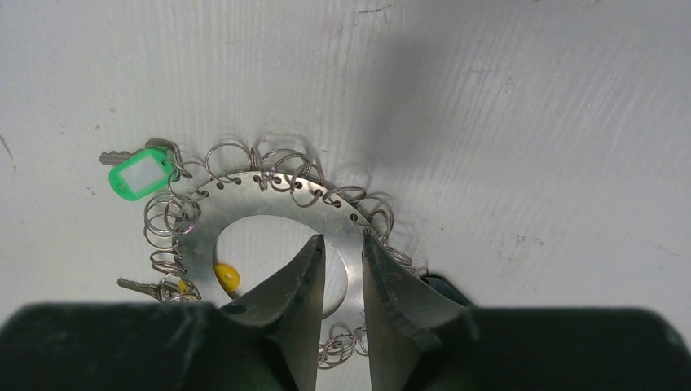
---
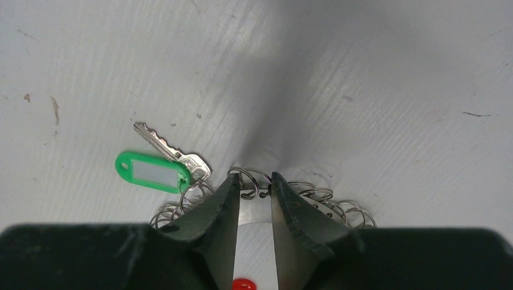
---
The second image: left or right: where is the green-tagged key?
left
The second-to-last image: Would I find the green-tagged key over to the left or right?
left
